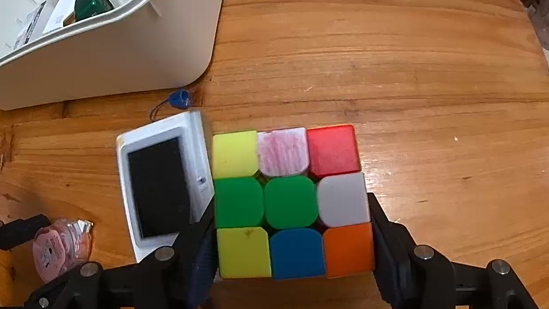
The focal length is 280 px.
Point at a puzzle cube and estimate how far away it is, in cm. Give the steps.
Position in the image: (291, 199)
Opposite edges: (264, 205), (317, 199)
Span in pixels = √((317 - 264)² + (205 - 199)²) = 53 px
True span ≈ 1.8 cm
Distance from the camera = focal length · true span / span in pixels = 280 · 1.8 / 53 = 9.5 cm
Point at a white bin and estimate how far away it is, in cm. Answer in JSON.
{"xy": [122, 45], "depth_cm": 10.5}
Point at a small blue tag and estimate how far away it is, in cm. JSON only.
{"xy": [180, 99], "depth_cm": 15.7}
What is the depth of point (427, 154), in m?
0.145
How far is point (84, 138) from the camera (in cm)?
16.3
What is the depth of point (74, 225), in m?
0.141
